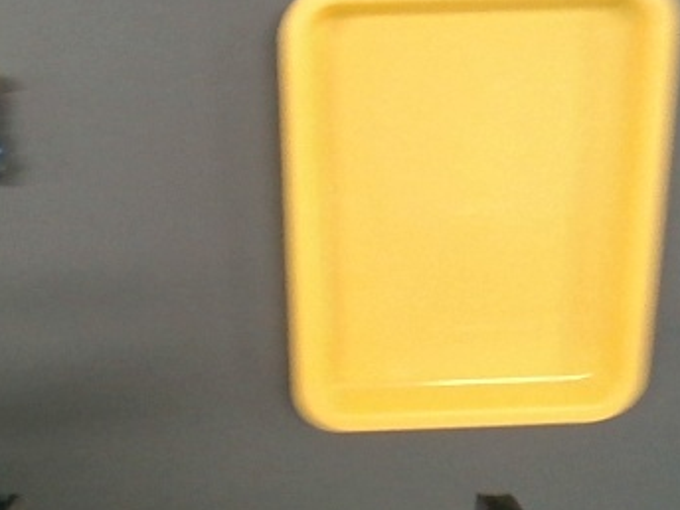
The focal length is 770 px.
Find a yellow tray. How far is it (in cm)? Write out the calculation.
Position in the image: (475, 121)
Opposite edges: (285, 207), (664, 194)
Span in the image = √((664 − 285)² + (207 − 194)²) = 379 px
Actual span ≈ 27.3 cm
Distance = focal length × actual span / span in the image = 770 × 27.3 / 379 = 55.5 cm
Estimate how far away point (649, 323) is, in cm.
60.3
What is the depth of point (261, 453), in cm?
64.0
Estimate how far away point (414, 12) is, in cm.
53.3
